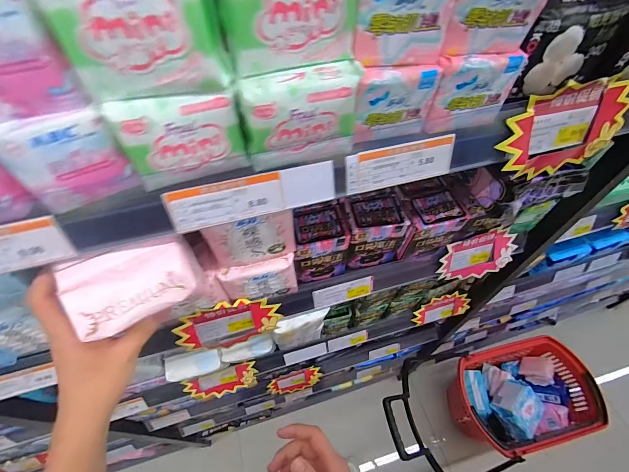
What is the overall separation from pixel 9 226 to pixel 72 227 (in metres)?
0.039

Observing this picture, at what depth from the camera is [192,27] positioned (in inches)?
7.08

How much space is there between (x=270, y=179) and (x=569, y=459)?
1620 millimetres

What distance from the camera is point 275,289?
43.6cm

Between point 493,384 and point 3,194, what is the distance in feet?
5.000

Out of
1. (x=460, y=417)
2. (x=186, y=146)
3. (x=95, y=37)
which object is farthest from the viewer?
(x=460, y=417)

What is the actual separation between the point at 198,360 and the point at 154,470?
107.1 cm

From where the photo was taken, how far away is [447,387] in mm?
1475

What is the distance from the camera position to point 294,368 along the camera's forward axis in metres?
0.836

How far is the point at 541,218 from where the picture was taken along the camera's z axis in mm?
520

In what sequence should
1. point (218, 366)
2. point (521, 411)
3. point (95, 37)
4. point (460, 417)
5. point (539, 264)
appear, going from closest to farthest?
1. point (95, 37)
2. point (218, 366)
3. point (539, 264)
4. point (521, 411)
5. point (460, 417)

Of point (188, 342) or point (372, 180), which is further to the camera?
point (188, 342)

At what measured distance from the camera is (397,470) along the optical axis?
156.9 centimetres

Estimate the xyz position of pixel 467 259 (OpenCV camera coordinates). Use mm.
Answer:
(263, 41, 536)

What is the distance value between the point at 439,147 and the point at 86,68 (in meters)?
0.275

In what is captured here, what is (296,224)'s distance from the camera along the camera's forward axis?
0.417 metres

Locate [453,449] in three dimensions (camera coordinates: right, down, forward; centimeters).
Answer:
(62.0, 94.7, 138.5)

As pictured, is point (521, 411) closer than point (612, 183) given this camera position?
No

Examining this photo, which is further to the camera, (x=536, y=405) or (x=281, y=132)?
(x=536, y=405)

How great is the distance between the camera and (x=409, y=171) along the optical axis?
296mm

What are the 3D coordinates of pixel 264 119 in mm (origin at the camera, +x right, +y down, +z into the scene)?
(-35, -82, 220)

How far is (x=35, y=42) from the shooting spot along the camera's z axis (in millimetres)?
175

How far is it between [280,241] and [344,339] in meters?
0.452
